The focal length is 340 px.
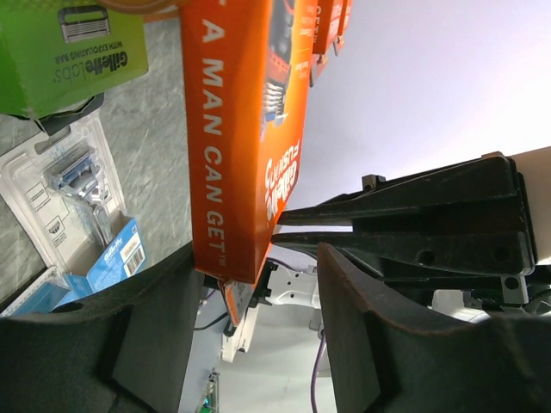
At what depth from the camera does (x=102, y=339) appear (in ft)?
0.205

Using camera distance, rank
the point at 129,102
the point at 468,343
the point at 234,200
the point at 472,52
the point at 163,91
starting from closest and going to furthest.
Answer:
the point at 468,343, the point at 234,200, the point at 129,102, the point at 163,91, the point at 472,52

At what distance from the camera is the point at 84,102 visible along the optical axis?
0.200 meters

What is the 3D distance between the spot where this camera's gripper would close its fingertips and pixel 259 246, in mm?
20

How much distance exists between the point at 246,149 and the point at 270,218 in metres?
0.045

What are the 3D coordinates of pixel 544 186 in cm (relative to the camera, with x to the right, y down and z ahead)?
(13.5, -1.1, 16.7)

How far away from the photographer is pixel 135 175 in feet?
1.225

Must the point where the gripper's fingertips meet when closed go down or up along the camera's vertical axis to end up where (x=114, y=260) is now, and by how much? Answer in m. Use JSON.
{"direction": "down", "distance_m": 0.033}

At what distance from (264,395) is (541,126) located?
167.1 centimetres

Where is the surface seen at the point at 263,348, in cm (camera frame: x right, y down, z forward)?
(-5.0, 61.6, 147.6)

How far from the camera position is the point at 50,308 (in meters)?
0.256

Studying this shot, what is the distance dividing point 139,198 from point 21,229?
155 mm

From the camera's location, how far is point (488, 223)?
17.1 centimetres

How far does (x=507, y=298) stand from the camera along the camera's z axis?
0.556 feet

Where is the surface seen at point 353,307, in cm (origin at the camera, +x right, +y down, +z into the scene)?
(1.9, 2.4, 8.3)

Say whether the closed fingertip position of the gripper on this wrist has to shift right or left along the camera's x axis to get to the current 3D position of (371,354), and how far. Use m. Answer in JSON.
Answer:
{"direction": "right", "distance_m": 0.026}

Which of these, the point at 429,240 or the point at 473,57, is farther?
the point at 473,57

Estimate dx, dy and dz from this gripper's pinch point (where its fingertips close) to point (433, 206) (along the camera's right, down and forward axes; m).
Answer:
(0.091, -0.019, 0.029)

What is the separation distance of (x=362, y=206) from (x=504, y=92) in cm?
61.6

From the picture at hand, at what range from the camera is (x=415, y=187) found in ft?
0.596

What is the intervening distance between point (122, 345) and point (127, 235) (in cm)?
29.8

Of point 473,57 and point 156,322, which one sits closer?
point 156,322

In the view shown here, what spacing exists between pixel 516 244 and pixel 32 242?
1.031 ft

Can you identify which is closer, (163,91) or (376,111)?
(163,91)

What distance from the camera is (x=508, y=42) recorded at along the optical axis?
22.61 inches

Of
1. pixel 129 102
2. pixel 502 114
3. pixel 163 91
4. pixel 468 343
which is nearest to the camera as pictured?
pixel 468 343

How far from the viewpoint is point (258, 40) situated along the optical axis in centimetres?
8.8
